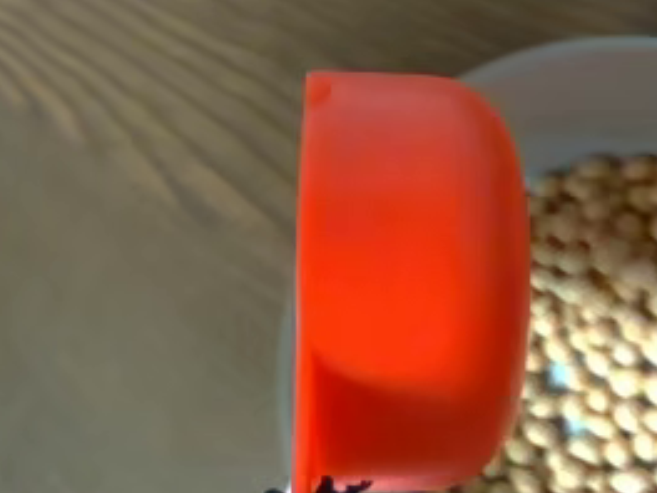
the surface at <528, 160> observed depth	18.3 centimeters
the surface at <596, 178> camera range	18.1 centimeters
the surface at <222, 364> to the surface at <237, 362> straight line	0.7 centimeters
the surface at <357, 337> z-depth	9.3 centimeters
